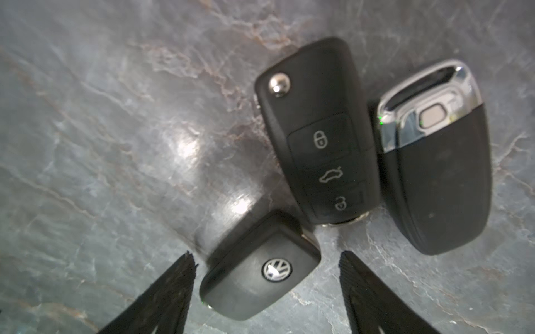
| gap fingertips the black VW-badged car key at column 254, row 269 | 0.015 metres |
